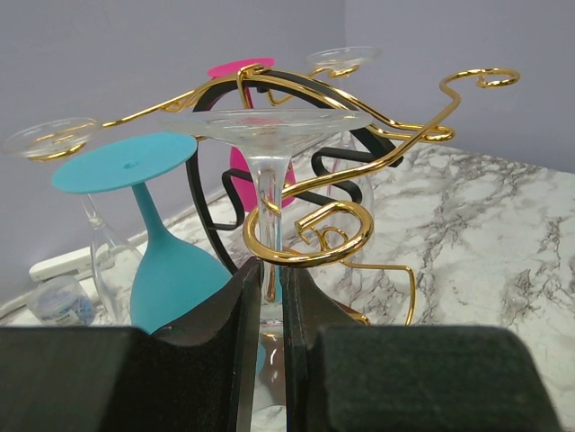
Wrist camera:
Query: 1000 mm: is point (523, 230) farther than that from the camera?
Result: No.
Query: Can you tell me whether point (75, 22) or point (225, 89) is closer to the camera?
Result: point (225, 89)
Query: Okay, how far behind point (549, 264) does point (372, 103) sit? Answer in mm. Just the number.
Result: 437
